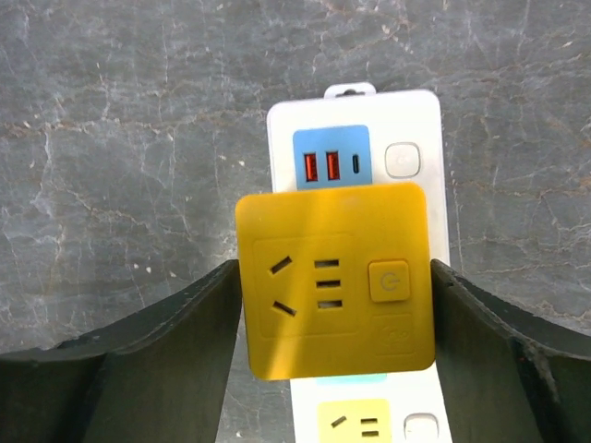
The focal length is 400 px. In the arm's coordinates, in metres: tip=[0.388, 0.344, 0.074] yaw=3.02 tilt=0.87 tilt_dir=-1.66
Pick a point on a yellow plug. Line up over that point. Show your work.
Yellow plug: at (334, 240)
Spot straight below the gripper: (332, 267)
Error right in the image: about 0.002 m
Error up in the image: about 0.012 m
Image right, in the arm's axes = (cos(yaw), sin(yaw)) = (cos(3.02), sin(3.02)) = (-0.993, 0.121)
Image up, in the arm's axes = (-sin(yaw), cos(yaw)) = (-0.121, -0.993)
Move = error right * image right + error up * image up = 0.002 * (-0.993, 0.121) + 0.012 * (-0.121, -0.993) = (-0.003, -0.012) m
Goal = tip + move = (0.388, 0.344) + (-0.003, -0.012) = (0.385, 0.332) m
Length of the move = sqrt((-0.003)^2 + (-0.012)^2) = 0.012 m
Lined up before moving (within 0.02 m)? 0.012 < 0.02, so yes
